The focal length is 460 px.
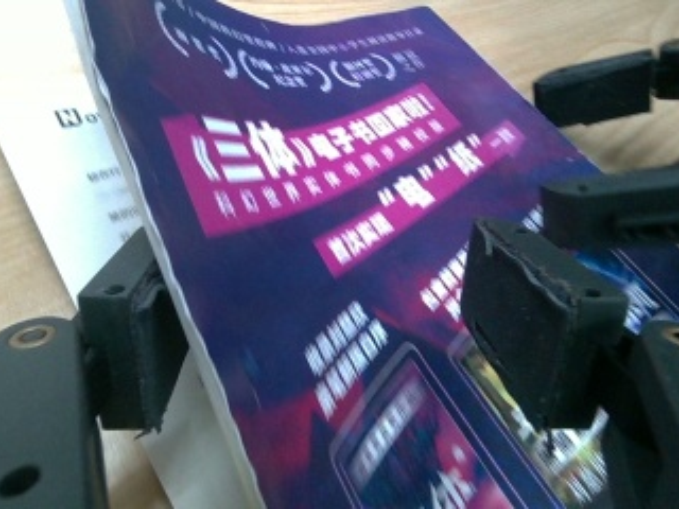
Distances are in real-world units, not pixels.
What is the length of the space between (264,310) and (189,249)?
23mm

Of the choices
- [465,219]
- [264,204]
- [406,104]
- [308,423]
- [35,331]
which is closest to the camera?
[35,331]

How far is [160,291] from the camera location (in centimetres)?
7.7

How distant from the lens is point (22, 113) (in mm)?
129

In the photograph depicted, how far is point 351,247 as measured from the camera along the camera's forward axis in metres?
0.129

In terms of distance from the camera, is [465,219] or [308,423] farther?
[465,219]

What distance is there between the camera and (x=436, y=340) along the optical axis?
4.71 inches

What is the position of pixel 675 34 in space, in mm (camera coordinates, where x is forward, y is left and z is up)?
(293, -202, 133)

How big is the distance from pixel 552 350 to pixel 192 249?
0.071m

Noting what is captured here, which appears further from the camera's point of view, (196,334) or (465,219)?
(465,219)

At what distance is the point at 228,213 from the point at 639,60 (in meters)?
0.166

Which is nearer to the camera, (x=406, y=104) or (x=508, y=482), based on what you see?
(x=508, y=482)

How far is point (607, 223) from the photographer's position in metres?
0.137

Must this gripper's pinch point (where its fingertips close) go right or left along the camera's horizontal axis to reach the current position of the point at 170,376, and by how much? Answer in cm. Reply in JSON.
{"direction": "left", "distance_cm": 2.7}

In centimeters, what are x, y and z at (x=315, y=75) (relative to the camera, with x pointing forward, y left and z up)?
(16.2, 0.9, 6.3)

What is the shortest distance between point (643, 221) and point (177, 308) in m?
0.124

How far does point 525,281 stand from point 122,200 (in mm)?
105

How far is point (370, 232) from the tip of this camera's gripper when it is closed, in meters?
0.029

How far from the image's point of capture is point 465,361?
11.8 centimetres

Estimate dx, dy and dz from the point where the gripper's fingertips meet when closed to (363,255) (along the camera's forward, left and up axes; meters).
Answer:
(0.021, -0.010, -0.005)

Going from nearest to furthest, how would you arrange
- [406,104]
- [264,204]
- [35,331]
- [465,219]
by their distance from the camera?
1. [35,331]
2. [264,204]
3. [465,219]
4. [406,104]

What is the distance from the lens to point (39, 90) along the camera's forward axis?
0.444 ft

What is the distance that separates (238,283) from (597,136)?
0.183 meters

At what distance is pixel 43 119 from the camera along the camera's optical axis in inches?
5.14

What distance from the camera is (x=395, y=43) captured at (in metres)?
0.189

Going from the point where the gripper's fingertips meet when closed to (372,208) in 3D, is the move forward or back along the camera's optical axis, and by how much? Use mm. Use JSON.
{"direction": "forward", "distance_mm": 31}

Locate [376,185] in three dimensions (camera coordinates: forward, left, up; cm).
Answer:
(14.4, -1.1, 2.1)
